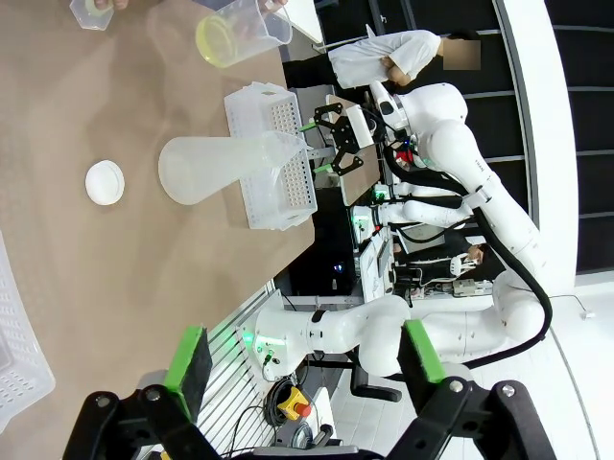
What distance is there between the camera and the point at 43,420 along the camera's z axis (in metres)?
0.248

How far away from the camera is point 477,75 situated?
3.743 metres

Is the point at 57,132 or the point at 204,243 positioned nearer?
the point at 57,132

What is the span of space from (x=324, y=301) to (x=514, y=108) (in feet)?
11.694

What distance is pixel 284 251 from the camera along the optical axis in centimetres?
81.3

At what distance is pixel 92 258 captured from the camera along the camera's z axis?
349mm

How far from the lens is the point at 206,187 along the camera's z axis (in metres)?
0.475

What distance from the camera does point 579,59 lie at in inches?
113.06

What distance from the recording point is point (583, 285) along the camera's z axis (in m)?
3.628

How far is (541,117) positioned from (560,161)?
589 mm

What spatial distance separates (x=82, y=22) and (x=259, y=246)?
0.527 metres

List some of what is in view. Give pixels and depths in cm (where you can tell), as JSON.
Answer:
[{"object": "small white cap", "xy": [104, 183], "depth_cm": 36.3}, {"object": "shallow pale yellow-green liquid", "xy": [218, 40]}, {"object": "frosted conical flask", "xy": [225, 168], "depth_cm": 44.9}]

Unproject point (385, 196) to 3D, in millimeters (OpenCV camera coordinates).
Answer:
(574, -287, 2474)

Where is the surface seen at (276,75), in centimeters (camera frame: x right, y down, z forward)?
(-7.9, -43.2, 86.1)

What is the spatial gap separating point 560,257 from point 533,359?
5.545 feet

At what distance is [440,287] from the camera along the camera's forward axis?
15.405ft

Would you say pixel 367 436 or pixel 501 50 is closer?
pixel 367 436

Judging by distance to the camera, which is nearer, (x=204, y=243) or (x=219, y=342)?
(x=204, y=243)
